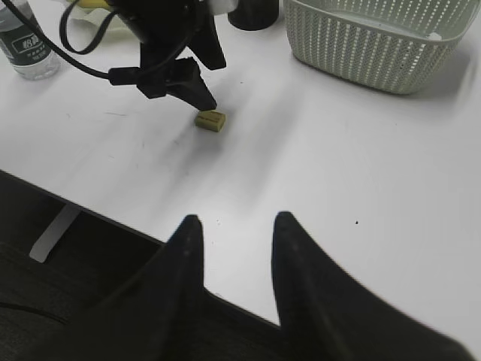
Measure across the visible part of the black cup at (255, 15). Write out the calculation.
True span: about 7.1 cm
Edge pixels: (228, 15), (278, 15)
Span in the image = 278 - 228 = 50 px
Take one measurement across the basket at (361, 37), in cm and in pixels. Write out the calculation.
True span: about 18.0 cm
Edge pixels: (291, 47), (455, 47)
Span in the image = 455 - 291 = 164 px
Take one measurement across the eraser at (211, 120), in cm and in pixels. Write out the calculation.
True span: about 3.4 cm
Edge pixels: (196, 115), (224, 124)
Span in the image = sqrt((224 - 196)^2 + (124 - 115)^2) = 29 px
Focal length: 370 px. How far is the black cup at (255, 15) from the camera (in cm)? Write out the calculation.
Depth = focal length * true span / span in the image = 370 * 7.1 / 50 = 52.5 cm
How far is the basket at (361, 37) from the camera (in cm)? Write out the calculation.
Depth = focal length * true span / span in the image = 370 * 18.0 / 164 = 40.6 cm
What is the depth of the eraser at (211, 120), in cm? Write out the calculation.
Depth = focal length * true span / span in the image = 370 * 3.4 / 29 = 43.4 cm
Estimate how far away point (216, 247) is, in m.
0.350
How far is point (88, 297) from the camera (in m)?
0.999
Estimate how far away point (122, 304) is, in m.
0.071
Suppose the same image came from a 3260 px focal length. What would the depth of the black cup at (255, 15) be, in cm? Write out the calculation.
Depth = focal length * true span / span in the image = 3260 * 7.1 / 50 = 462.9 cm
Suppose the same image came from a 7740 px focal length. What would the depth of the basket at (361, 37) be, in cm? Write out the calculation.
Depth = focal length * true span / span in the image = 7740 * 18.0 / 164 = 849.5 cm
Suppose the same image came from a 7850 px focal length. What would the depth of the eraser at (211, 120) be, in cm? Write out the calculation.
Depth = focal length * true span / span in the image = 7850 * 3.4 / 29 = 920.3 cm
